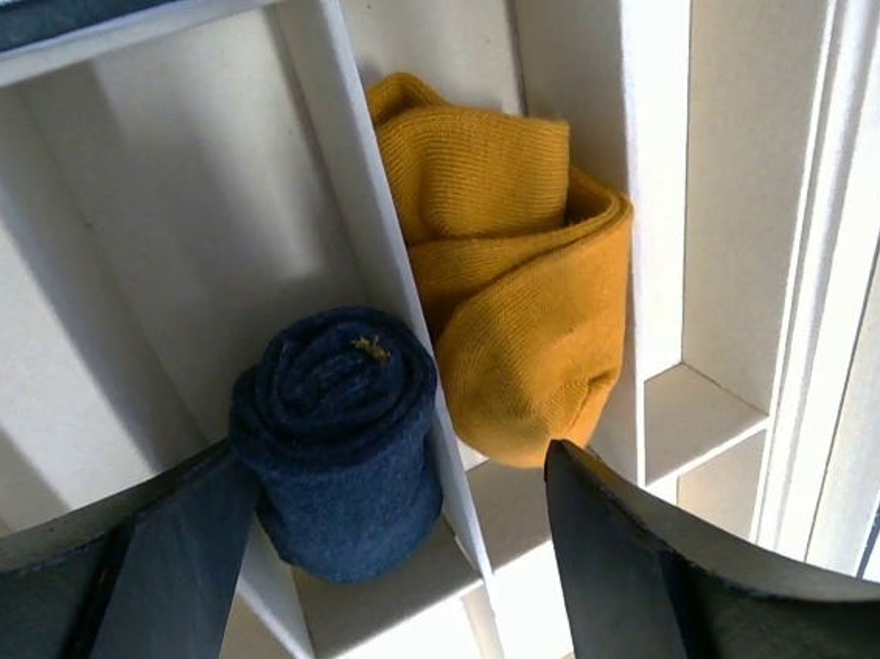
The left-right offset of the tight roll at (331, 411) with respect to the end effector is 1.4 centimeters to the left.
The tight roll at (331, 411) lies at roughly 12.9 centimeters from the camera.
